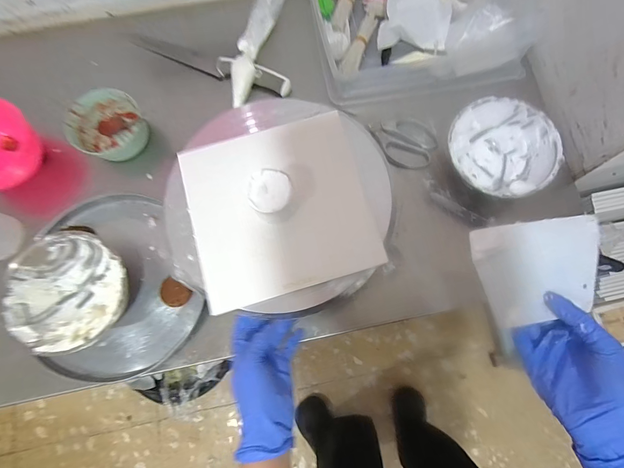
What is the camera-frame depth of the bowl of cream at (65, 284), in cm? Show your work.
Edge pixels: (3, 296), (129, 296)
Real span across the view ≈ 18.4 cm
Span in pixels = 129 − 3 = 126 px
Focal length ≈ 330 px
Distance = focal length × real span ÷ span in pixels = 330 × 18.4 ÷ 126 = 48.2 cm
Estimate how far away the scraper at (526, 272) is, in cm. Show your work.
Edge pixels: (470, 254), (599, 254)
Real span across the view ≈ 11.2 cm
Span in pixels = 599 − 470 = 129 px
Distance = focal length × real span ÷ span in pixels = 330 × 11.2 ÷ 129 = 28.7 cm
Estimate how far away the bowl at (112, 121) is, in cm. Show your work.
Edge pixels: (64, 126), (150, 126)
Real span across the view ≈ 14.9 cm
Span in pixels = 150 − 64 = 86 px
Distance = focal length × real span ÷ span in pixels = 330 × 14.9 ÷ 86 = 57.2 cm
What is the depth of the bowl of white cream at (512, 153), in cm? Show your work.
Edge pixels: (447, 147), (563, 147)
Real span across the view ≈ 18.8 cm
Span in pixels = 563 − 447 = 116 px
Distance = focal length × real span ÷ span in pixels = 330 × 18.8 ÷ 116 = 53.5 cm
